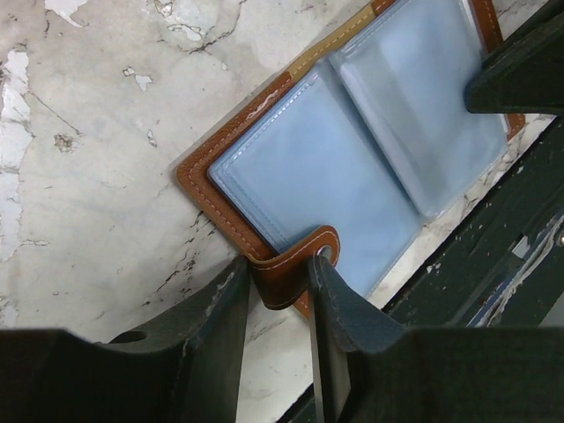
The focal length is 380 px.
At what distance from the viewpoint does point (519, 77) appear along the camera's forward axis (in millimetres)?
145

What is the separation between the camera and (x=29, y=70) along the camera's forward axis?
11.1 centimetres

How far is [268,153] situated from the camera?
0.139 metres

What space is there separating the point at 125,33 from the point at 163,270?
0.079 m

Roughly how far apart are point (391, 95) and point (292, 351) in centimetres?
12.0

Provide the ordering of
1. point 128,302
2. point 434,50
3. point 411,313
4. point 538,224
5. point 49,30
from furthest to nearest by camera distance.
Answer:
point 538,224 > point 411,313 > point 434,50 > point 128,302 > point 49,30

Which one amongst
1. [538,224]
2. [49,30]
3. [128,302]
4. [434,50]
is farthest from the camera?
[538,224]

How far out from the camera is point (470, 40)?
16.9cm

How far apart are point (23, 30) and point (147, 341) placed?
0.096 meters

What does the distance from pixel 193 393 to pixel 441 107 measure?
6.10 inches

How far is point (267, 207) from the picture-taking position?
142mm

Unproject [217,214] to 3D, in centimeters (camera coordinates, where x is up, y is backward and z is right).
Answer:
(-0.1, -13.9, -2.3)

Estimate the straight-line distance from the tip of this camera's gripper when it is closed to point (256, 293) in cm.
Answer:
2.0

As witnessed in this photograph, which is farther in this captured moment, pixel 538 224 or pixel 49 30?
pixel 538 224

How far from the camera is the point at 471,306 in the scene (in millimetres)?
232

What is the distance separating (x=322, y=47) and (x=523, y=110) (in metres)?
0.088

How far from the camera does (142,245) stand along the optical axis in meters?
0.134

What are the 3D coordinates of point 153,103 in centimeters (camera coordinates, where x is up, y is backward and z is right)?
(3.5, -12.7, -4.2)

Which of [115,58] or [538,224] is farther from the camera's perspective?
[538,224]

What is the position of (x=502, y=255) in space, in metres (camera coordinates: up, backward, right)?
(-0.028, -0.239, 0.143)

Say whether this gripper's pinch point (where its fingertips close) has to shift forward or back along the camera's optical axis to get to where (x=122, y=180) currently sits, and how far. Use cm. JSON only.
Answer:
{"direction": "back", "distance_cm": 2.2}

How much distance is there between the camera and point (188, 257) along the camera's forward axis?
0.142m

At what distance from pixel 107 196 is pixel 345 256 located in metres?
0.097

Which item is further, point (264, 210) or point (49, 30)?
point (264, 210)

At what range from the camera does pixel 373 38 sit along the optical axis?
149 millimetres

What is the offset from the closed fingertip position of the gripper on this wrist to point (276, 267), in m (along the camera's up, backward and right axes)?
(0.000, 0.008, -0.001)

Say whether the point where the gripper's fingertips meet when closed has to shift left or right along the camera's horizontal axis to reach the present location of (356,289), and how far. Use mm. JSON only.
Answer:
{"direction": "right", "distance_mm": 35}
